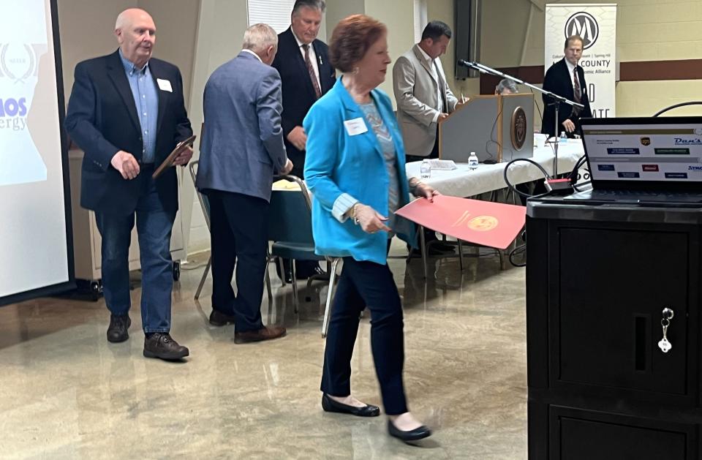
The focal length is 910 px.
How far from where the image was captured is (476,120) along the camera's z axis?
18.0ft

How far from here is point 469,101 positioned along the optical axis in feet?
18.1

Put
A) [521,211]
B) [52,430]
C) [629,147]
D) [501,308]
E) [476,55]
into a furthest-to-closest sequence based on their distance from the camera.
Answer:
[476,55], [501,308], [52,430], [521,211], [629,147]

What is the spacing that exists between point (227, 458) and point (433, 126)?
365 centimetres

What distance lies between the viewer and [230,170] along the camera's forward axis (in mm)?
4176

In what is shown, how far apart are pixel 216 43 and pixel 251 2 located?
0.69 m

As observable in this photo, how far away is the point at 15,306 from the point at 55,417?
2154mm

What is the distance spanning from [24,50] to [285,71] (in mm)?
1511

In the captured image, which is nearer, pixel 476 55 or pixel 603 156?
pixel 603 156

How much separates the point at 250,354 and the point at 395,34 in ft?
17.2

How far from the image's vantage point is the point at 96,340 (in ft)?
14.6

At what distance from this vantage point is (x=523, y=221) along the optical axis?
2.43m

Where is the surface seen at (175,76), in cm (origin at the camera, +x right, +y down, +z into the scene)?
(-82, -72, 425)

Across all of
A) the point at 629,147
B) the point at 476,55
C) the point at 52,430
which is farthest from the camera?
the point at 476,55

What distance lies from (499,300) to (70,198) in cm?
238

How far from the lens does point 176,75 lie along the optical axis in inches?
168

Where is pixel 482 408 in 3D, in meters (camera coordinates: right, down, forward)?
(0.48, 0.65, 3.31)

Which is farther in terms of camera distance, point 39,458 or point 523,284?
point 523,284

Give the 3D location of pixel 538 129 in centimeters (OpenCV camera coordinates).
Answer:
(205, -110, 990)

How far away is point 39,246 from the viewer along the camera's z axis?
452 cm

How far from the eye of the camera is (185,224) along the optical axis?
6.41m

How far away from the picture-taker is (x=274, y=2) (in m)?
7.75

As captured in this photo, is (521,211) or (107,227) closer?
(521,211)
